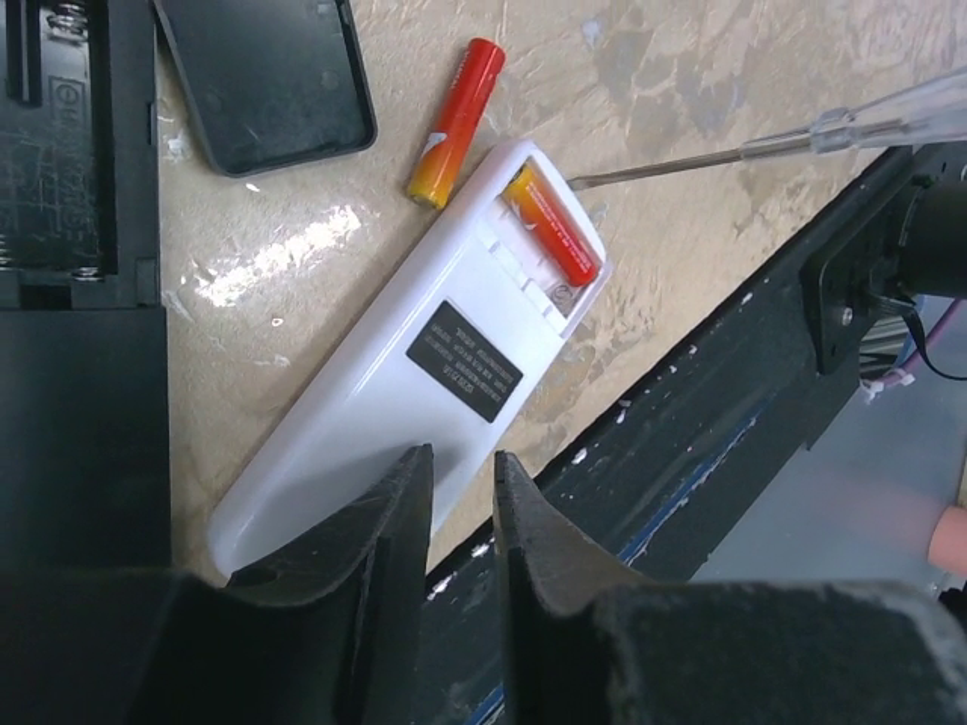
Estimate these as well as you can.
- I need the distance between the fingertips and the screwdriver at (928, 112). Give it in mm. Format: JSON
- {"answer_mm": 122}
